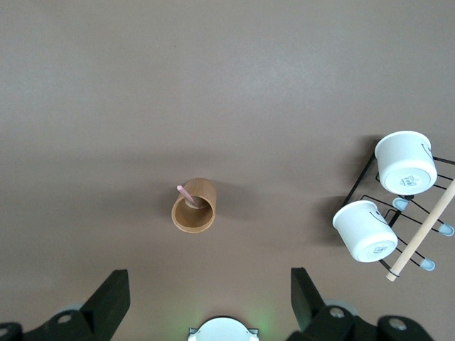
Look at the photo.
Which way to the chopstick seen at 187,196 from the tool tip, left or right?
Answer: Left, that's it.
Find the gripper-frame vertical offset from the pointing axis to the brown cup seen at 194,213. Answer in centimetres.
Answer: Move the gripper 8.3 cm down.
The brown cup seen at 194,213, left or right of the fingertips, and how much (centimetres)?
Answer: Around 6.1 cm to the left.
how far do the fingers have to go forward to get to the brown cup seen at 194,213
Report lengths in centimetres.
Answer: About 43.7 cm.
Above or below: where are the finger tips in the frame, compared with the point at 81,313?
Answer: In the frame, the finger tips are above the point at 81,313.
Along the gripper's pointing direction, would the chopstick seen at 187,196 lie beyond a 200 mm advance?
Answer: yes
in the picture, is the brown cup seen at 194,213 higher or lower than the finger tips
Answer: In the picture, the brown cup seen at 194,213 appears higher than the finger tips.
